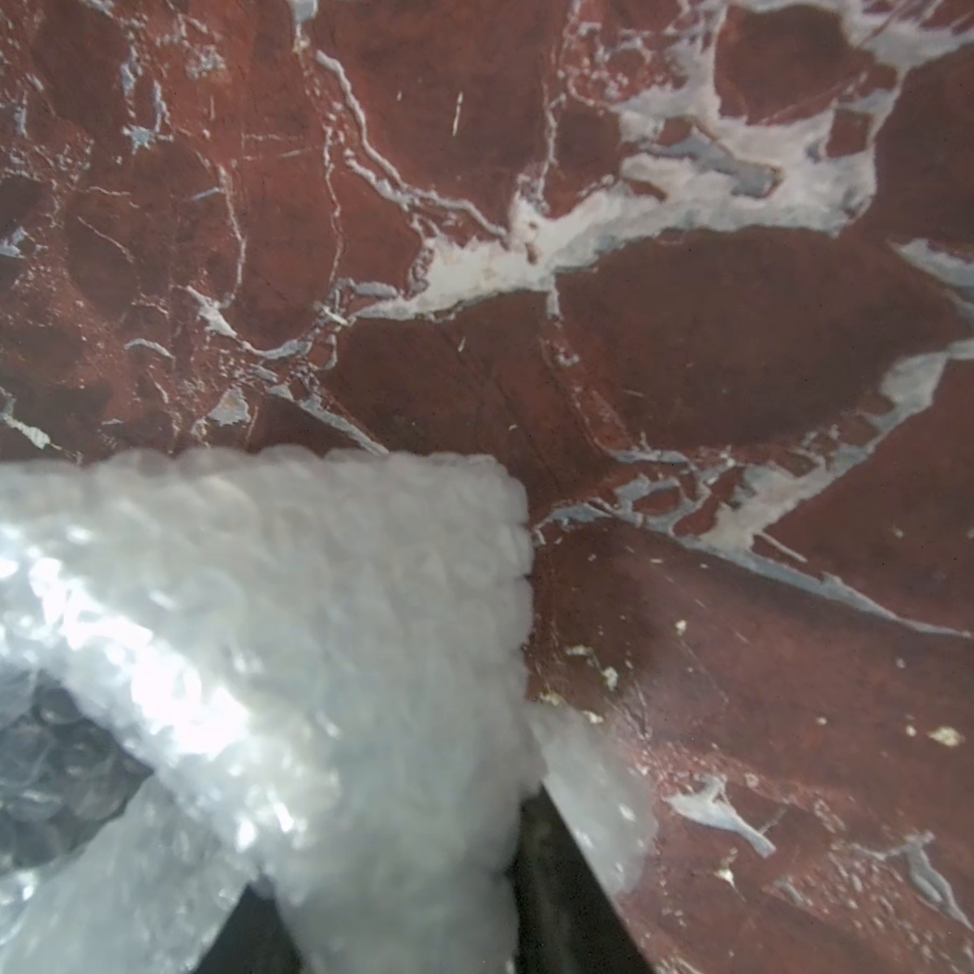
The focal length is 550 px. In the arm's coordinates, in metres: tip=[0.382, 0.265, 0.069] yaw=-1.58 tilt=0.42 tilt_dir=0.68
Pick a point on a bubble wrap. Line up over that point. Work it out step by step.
Bubble wrap: at (336, 759)
Spot straight below the gripper: (479, 646)
Error right in the picture ~ -0.003 m
Error up in the picture ~ 0.023 m, after correcting for the viewing angle (in raw pixels, the point is below the landing spot)
Picture right, in the arm's axes = (cos(yaw), sin(yaw)) = (cos(-1.58), sin(-1.58)) = (-0.009, -1.000)
Picture up, in the arm's axes = (-sin(yaw), cos(yaw)) = (1.000, -0.009)
Move = error right * picture right + error up * picture up = -0.003 * (-0.009, -1.000) + 0.023 * (1.000, -0.009) = (0.023, 0.003) m
Goal = tip + move = (0.382, 0.265) + (0.023, 0.003) = (0.405, 0.268) m
Distance to move = sqrt(0.023**2 + 0.003**2) = 0.023 m
Lined up to begin with (within 0.02 m)? 0.023 >= 0.02, so no
